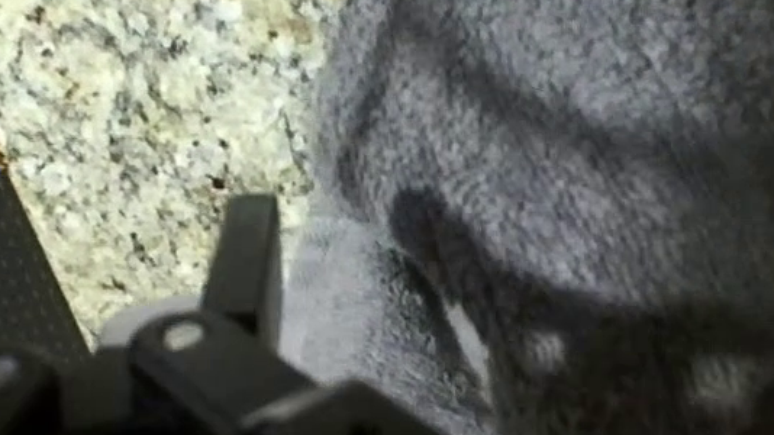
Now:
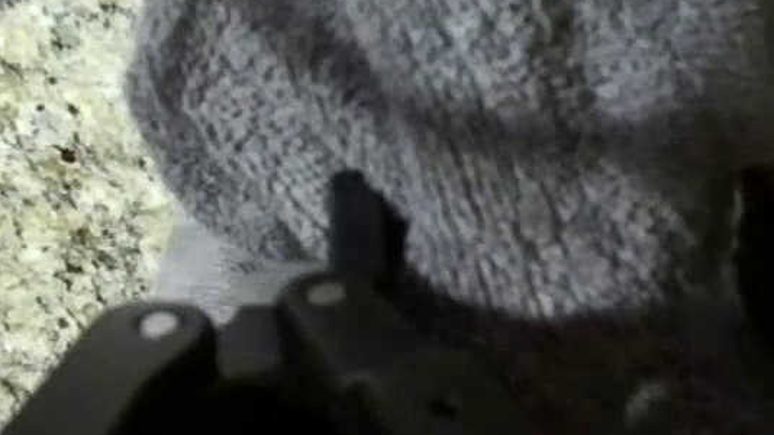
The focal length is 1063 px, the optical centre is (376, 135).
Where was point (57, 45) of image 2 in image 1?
[212, 90]
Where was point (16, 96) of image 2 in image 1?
[175, 134]
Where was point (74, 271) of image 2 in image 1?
hidden
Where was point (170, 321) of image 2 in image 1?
on the gripper
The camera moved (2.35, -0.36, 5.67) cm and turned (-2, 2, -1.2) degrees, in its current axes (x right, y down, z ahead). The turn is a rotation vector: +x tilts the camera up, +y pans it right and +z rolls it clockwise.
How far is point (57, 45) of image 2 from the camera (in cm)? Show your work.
In image 1: (212, 90)
Lens distortion: small
With the camera's turn undone = (212, 90) rotated by (2, -2, 1.2) degrees = (175, 49)
Disparity in x = 175 − 57 = 118 px
Pixels from centre = 175 − 376 = -201 px
Depth = (focal length × move right − pixels from centre × move ahead) / disparity = (1063 × 2.35 − (-201) × 5.67) / 118 = (2498.05 − (-1139.67)) / 118 = 3637.72 / 118 = 30.8 cm
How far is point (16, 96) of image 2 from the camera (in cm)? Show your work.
In image 1: (175, 134)
Lens distortion: small
With the camera's turn undone = (175, 134) rotated by (2, -2, 1.2) degrees = (137, 92)
Disparity in x = 137 − 16 = 121 px
Pixels from centre = 137 − 376 = -239 px
Depth = (focal length × move right − pixels from centre × move ahead) / disparity = (1063 × 2.35 − (-239) × 5.67) / 121 = (2498.05 − (-1355.13)) / 121 = 3853.18 / 121 = 31.8 cm
